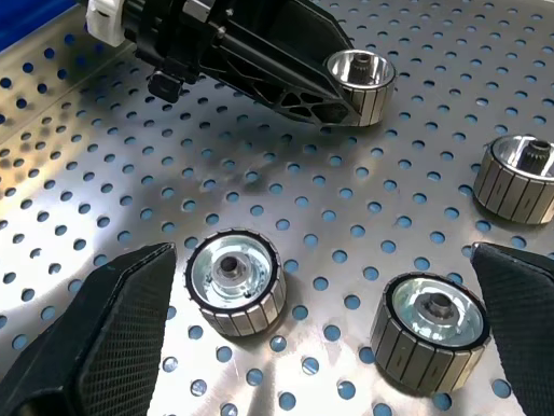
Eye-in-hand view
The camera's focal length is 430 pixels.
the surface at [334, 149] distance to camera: 0.217 m
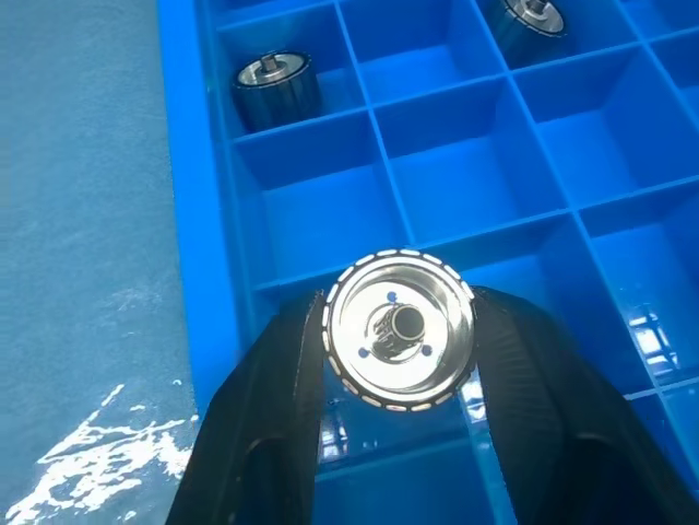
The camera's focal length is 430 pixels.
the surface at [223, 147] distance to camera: 0.140 m
